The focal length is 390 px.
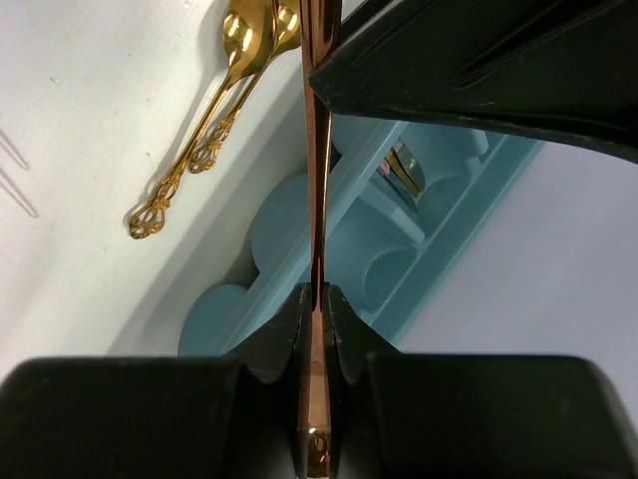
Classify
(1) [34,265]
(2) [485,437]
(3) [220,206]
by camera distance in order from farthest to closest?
(3) [220,206] > (1) [34,265] > (2) [485,437]

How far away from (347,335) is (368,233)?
0.393m

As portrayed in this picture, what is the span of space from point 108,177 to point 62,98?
0.054 meters

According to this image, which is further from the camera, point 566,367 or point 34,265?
point 34,265

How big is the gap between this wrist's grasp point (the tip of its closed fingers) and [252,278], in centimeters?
26.1

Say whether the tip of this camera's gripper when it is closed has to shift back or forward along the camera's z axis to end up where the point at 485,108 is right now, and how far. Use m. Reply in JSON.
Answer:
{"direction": "back", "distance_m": 0.051}

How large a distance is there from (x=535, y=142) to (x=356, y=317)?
1.597 ft

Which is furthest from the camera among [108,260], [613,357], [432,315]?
[432,315]

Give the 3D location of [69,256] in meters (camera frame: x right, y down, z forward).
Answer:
(-0.168, 0.013, 0.265)

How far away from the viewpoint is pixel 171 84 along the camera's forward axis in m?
0.253

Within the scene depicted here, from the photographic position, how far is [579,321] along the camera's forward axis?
18.07 inches

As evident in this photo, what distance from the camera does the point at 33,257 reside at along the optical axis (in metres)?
0.250

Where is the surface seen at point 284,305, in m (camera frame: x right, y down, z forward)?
(-0.009, 0.020, 0.116)

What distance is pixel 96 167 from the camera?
0.248 metres

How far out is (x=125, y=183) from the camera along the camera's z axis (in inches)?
10.44

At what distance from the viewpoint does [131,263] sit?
30.0cm

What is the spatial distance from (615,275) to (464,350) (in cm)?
19.7

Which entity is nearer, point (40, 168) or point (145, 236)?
point (40, 168)

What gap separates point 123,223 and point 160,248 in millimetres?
41

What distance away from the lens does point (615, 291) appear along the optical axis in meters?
0.448

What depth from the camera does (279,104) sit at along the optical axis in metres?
0.317

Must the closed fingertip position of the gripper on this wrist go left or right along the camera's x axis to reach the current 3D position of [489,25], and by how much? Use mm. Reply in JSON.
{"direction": "right", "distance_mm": 39}

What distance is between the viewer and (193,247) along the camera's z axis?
1.091ft

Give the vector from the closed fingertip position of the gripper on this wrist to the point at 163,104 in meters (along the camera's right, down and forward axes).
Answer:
(-0.099, -0.108, 0.107)

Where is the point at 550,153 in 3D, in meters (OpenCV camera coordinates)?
(0.317, -0.114, 0.524)

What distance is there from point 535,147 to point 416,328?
0.939 feet

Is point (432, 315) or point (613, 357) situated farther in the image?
point (432, 315)
